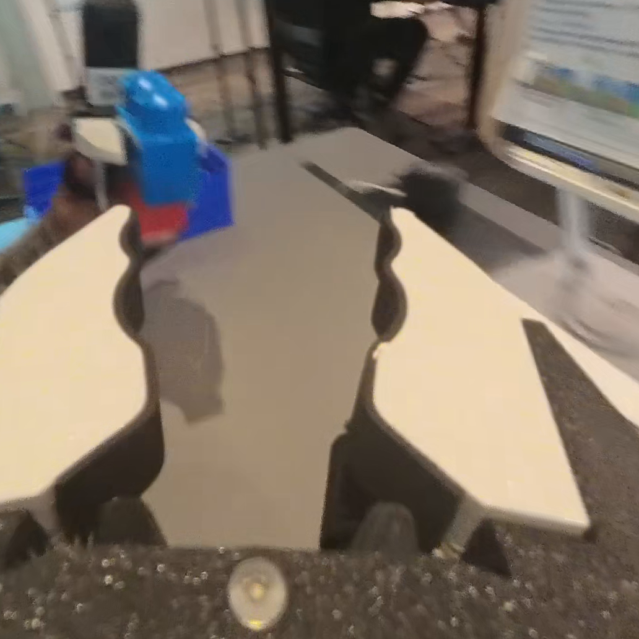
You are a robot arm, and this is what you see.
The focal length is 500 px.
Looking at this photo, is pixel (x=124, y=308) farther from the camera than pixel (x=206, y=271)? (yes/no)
no

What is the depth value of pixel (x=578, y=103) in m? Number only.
0.420

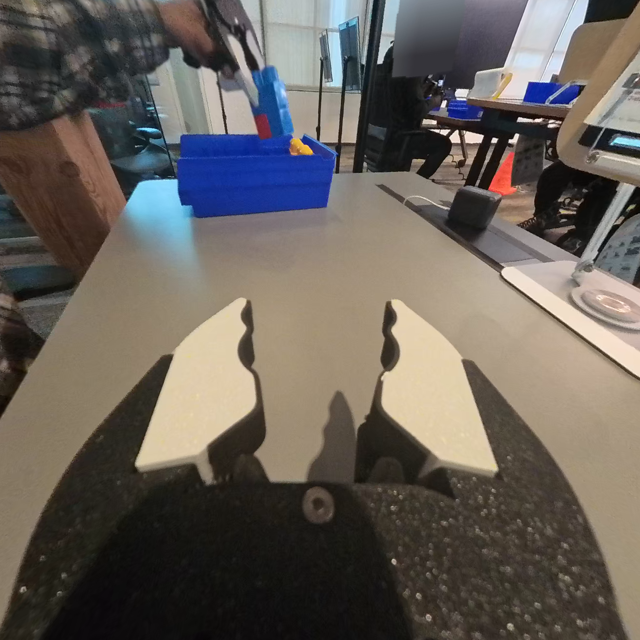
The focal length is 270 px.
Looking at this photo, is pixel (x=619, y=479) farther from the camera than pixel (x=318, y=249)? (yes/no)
no

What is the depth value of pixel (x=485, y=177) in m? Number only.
2.194

